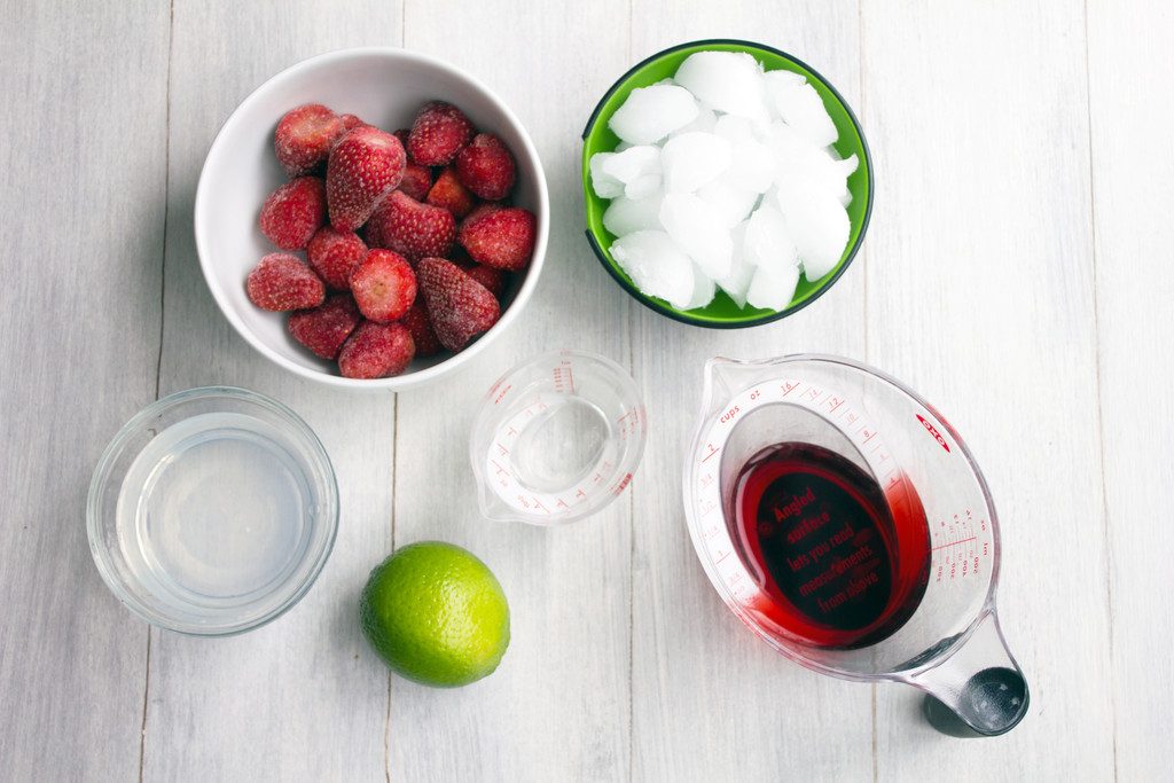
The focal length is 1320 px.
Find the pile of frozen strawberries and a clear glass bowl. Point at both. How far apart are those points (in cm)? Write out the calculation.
Pile of frozen strawberries: pixel (390, 237), depth ≈ 51.7 cm
Clear glass bowl: pixel (211, 510), depth ≈ 55.2 cm
Offset across the image ≈ 13.6 cm
Depth offset = 55.2 - 51.7 = 3.5 cm
Straight-line distance = sqrt(offset across the image^2 + depth offset^2) = sqrt(13.6^2 + 3.5^2) = 14.0 cm
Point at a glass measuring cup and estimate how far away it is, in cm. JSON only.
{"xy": [852, 534], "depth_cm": 52.6}
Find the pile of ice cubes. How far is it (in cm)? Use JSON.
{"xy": [725, 183], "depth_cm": 52.4}
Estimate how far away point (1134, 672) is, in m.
0.572
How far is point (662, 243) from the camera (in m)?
0.520
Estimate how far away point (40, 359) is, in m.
0.559
